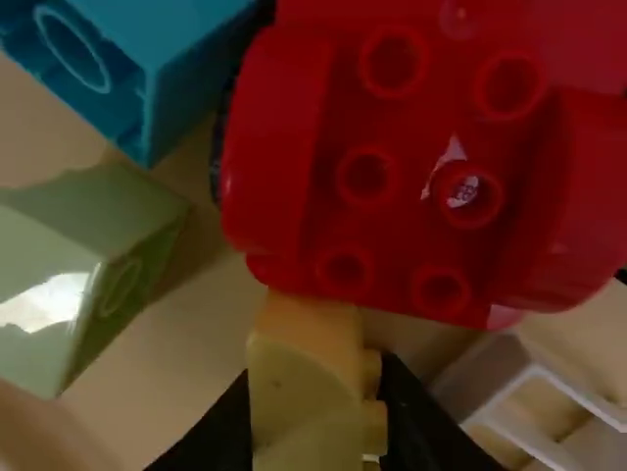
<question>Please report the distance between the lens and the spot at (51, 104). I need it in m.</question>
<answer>0.081 metres.</answer>
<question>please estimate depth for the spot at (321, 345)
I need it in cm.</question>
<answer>6.4 centimetres.</answer>
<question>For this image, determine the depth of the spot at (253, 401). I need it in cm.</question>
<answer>6.6 centimetres.</answer>
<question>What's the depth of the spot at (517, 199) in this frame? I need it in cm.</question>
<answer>5.7 centimetres.</answer>
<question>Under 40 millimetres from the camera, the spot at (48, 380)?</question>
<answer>No.</answer>
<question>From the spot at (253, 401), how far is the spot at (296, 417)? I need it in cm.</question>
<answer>0.8 centimetres.</answer>
